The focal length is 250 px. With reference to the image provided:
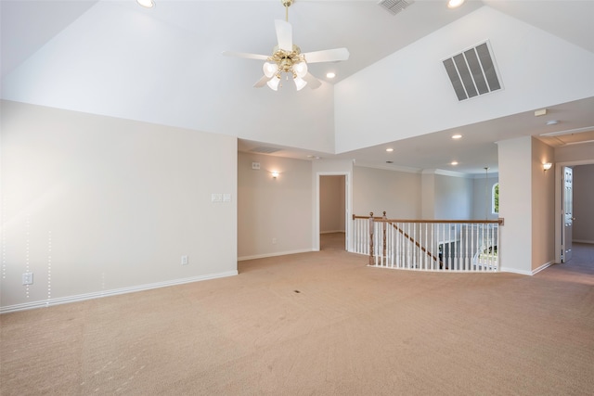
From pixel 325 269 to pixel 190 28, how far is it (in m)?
4.43

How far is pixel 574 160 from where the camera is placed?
17.3ft

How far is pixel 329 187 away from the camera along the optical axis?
10969 mm

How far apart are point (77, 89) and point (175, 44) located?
4.48ft

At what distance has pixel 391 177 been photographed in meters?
8.59

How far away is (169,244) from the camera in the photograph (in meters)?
3.95

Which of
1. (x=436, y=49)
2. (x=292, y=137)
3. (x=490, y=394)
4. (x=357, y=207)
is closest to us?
(x=490, y=394)

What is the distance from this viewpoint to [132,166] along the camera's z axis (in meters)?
3.66

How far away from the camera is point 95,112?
3381 millimetres

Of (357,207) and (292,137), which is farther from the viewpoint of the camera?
(357,207)

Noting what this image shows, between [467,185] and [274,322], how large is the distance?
1151 cm

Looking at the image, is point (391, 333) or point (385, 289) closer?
point (391, 333)

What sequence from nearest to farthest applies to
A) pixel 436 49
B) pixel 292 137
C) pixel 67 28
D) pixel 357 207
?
1. pixel 67 28
2. pixel 436 49
3. pixel 292 137
4. pixel 357 207

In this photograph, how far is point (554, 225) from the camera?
534 cm

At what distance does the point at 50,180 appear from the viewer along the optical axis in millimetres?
3154

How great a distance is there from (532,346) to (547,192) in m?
4.31

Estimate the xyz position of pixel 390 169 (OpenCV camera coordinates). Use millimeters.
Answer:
(3174, -979, 8539)

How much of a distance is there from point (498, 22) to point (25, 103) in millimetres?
5773

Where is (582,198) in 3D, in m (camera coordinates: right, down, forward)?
(9.46, 0.00, 8.32)

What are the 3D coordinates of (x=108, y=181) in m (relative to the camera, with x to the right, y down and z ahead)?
(-2.63, -0.23, 3.49)

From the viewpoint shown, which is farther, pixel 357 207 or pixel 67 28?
pixel 357 207

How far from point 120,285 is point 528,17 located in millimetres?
6020

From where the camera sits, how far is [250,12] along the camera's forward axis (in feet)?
9.88
